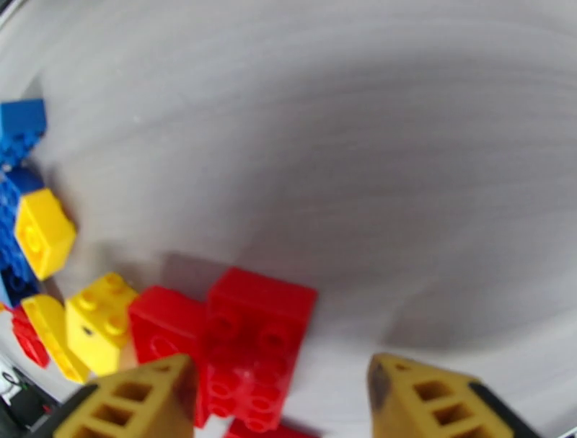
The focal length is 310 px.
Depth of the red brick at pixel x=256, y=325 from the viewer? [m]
The depth is 0.084 m.
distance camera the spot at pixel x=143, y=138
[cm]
I'd say 9.7 cm.
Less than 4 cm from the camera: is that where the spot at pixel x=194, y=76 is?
no
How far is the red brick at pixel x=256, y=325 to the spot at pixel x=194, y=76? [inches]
Approximately 3.1 in.
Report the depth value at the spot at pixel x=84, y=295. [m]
Maybe 0.098 m.
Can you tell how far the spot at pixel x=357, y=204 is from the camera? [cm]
I'd say 8.5 cm.
